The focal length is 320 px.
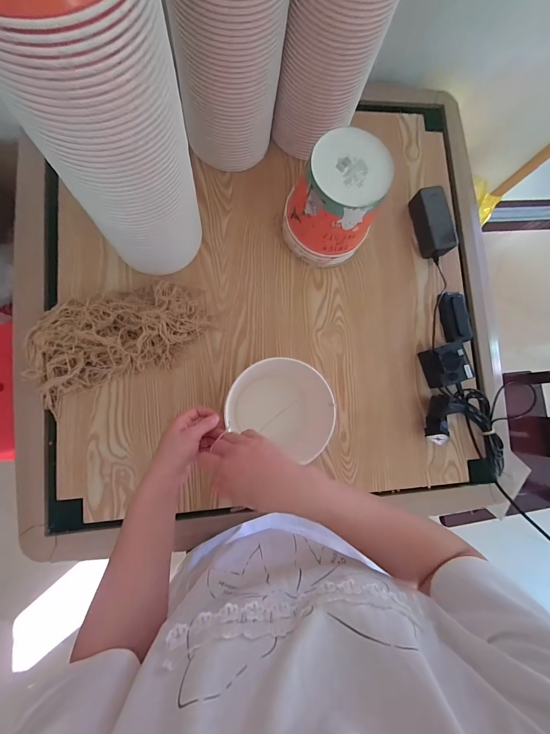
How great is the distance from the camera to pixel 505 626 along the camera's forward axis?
263 millimetres

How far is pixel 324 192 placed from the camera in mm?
486

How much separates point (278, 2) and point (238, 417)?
0.61 metres

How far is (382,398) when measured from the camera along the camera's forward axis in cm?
63.9

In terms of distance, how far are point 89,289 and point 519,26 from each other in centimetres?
140.9

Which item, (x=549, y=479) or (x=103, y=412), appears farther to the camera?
(x=549, y=479)

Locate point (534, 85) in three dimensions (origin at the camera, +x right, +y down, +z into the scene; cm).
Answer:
(80.5, -87.0, 100.4)

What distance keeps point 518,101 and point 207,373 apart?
1.34 m

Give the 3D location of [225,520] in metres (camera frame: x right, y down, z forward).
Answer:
(-0.097, 0.297, 0.629)

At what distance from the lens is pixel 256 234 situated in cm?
64.0

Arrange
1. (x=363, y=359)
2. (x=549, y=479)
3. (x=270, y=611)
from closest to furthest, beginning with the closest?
(x=270, y=611)
(x=363, y=359)
(x=549, y=479)

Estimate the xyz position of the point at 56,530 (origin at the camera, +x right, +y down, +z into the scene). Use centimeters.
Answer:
(-37.2, 27.8, 55.2)

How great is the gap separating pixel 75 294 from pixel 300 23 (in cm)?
55.0

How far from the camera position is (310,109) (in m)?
0.59

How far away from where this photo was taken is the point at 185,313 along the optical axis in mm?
565

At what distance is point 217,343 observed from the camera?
0.61m

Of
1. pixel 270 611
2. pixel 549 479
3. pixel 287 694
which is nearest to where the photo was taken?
pixel 287 694

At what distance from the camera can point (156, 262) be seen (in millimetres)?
582

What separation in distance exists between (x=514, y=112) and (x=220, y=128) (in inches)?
43.27

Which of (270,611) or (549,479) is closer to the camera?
(270,611)

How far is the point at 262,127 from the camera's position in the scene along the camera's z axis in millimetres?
602

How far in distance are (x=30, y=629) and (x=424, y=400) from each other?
5.205 ft

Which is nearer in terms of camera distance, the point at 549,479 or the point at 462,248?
the point at 462,248
